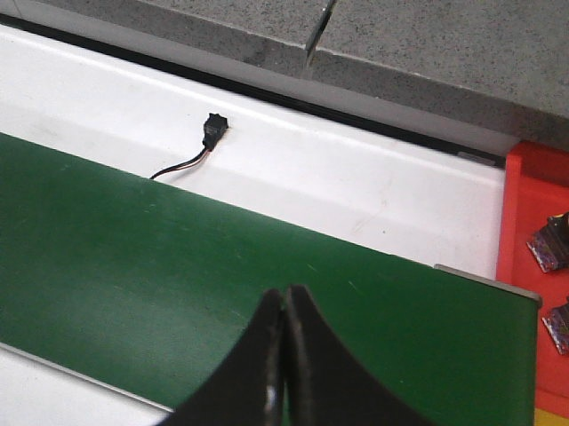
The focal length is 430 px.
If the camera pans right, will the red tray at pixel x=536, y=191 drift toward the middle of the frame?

Yes.

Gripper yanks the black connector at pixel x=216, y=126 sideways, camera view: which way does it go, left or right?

Right.

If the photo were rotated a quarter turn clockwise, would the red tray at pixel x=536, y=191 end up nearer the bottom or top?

Bottom.

